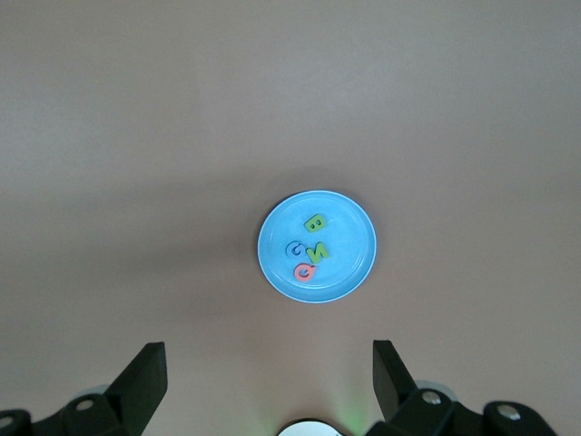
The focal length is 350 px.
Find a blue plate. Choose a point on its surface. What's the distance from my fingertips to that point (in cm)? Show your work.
Where the fingertips would meet: at (269, 347), depth: about 16.4 cm
Blue plate: at (318, 241), depth: about 59.8 cm
Ahead = object depth - fingertip depth = 59.8 - 16.4 = 43.4 cm
Right of the fingertips: about 5.4 cm
Down from the fingertips: about -2.3 cm
Straight-line distance = sqrt(ahead^2 + right^2 + down^2) = sqrt(43.4^2 + 5.4^2 + (-2.3)^2) = 43.8 cm
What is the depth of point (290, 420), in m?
0.692
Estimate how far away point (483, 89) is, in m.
0.547
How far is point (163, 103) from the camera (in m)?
0.539
